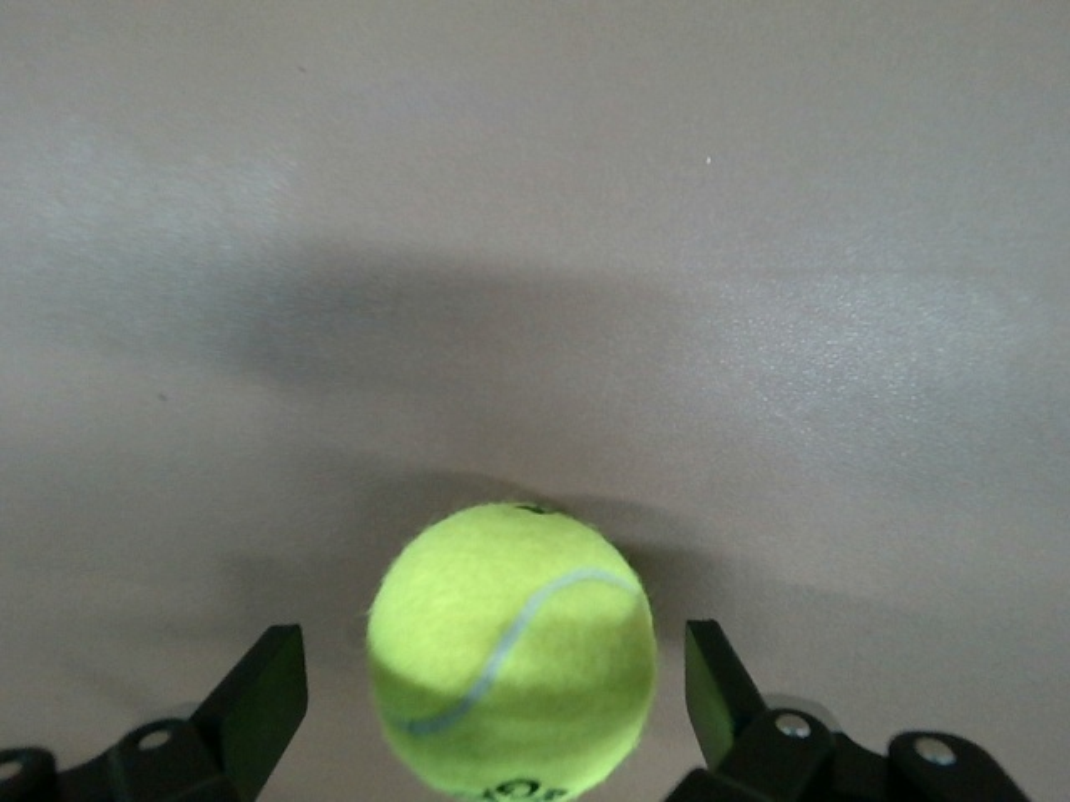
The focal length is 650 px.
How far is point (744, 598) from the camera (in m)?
0.18
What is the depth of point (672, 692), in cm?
18.2
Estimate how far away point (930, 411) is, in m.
0.17
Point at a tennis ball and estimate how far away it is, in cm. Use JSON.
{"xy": [514, 650], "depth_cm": 12.6}
